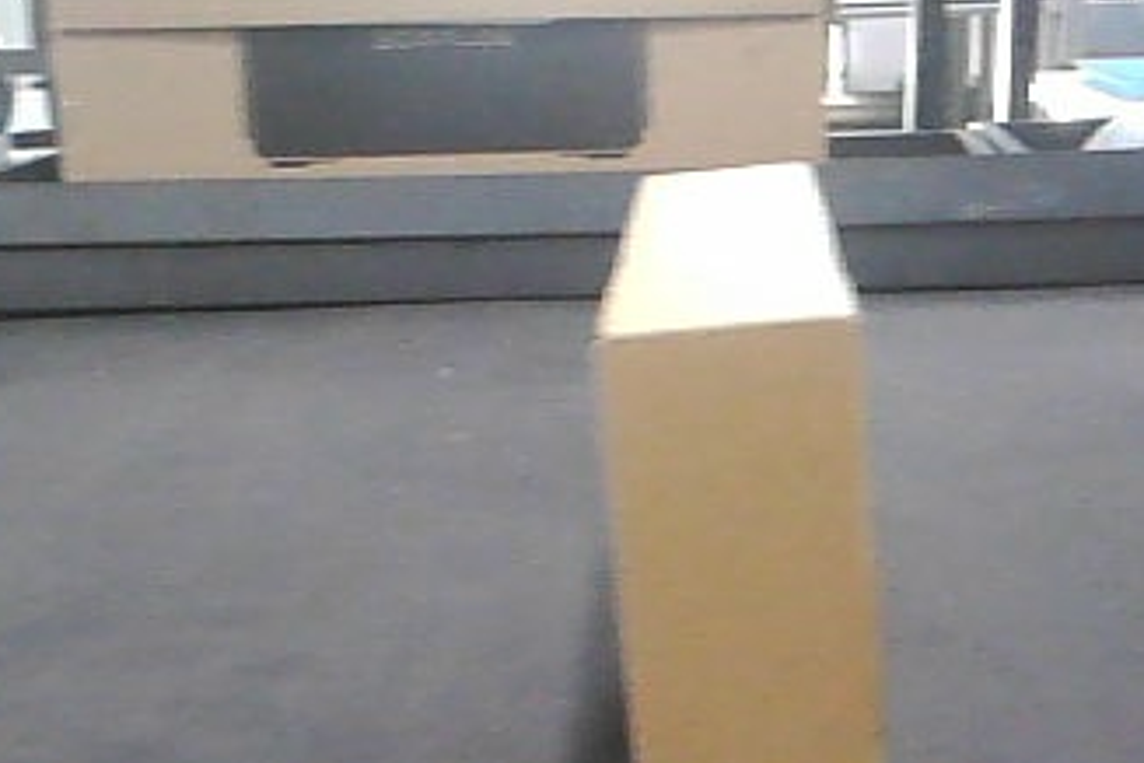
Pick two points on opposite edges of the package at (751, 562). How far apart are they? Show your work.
Real span ≈ 5.0 cm
Edge pixels: (613, 572), (871, 554)
Apparent span = √((871 - 613)² + (572 - 554)²) = 259 px
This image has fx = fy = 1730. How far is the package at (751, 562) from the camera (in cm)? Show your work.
Distance from the camera = focal length · real span / apparent span = 1730 · 5.0 / 259 = 33.4 cm
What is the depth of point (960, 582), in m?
0.606
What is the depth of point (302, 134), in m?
1.232
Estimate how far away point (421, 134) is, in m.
1.224
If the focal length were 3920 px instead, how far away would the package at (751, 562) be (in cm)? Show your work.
Distance from the camera = focal length · real span / apparent span = 3920 · 5.0 / 259 = 75.7 cm
